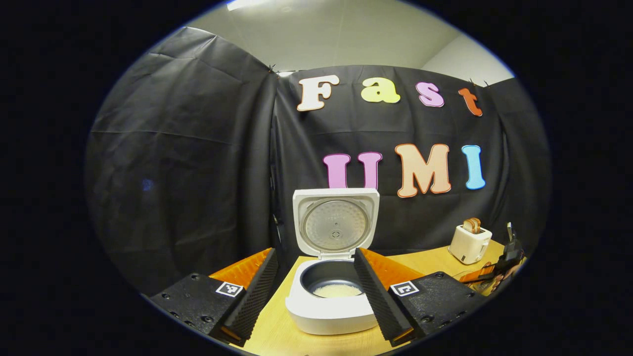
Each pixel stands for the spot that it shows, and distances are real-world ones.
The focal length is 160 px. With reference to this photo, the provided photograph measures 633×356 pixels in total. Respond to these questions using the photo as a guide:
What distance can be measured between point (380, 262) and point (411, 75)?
113.6 cm

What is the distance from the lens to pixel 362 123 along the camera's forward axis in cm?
77.1

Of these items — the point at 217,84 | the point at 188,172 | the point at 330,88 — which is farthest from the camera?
the point at 330,88

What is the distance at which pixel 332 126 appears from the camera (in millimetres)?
834

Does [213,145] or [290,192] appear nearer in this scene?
[213,145]

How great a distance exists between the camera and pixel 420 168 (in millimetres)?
668

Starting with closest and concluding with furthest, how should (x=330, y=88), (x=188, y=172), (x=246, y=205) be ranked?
(x=188, y=172) → (x=246, y=205) → (x=330, y=88)

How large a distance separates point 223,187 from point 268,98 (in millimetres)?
681

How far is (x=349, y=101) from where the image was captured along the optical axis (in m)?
0.795

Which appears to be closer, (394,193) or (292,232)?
(394,193)

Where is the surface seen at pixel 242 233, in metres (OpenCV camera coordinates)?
(-0.337, 0.280, 0.649)

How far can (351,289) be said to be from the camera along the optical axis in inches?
14.87

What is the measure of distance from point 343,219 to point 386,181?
435 millimetres

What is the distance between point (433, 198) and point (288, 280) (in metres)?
0.824

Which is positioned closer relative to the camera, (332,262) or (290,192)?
(332,262)

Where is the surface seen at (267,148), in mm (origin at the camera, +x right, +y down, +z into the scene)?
(-255, -205, 828)

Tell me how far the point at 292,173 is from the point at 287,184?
76mm

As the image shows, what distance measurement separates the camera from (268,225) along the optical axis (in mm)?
805

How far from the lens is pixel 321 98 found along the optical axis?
85.3 cm

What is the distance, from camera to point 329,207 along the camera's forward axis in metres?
0.418

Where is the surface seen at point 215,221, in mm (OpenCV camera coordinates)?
(-375, 175, 503)

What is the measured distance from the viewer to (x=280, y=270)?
0.824 m

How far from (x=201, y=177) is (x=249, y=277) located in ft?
1.691
